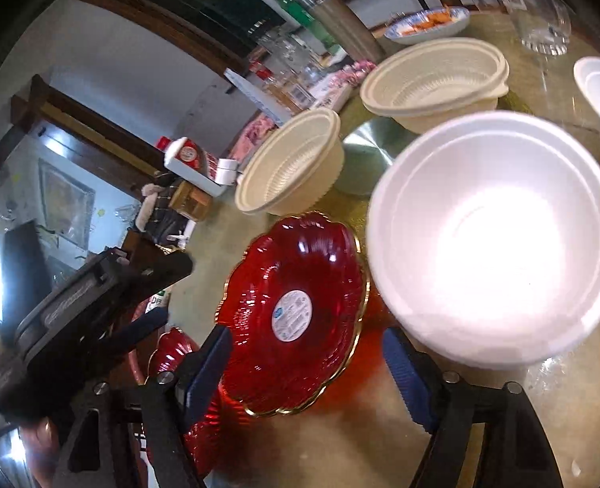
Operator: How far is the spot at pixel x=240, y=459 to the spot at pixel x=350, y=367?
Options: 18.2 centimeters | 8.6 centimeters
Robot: 18.2 centimeters
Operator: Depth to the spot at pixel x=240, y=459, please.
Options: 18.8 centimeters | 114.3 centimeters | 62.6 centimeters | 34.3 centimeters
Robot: 18.8 centimeters
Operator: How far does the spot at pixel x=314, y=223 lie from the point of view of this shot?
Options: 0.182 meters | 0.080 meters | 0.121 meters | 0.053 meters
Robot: 0.182 meters
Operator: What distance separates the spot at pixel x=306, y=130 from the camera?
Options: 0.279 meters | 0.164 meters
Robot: 0.279 meters
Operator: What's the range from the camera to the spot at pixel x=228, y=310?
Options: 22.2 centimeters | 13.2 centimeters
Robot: 22.2 centimeters
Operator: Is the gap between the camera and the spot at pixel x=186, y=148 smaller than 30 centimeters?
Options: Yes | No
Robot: No
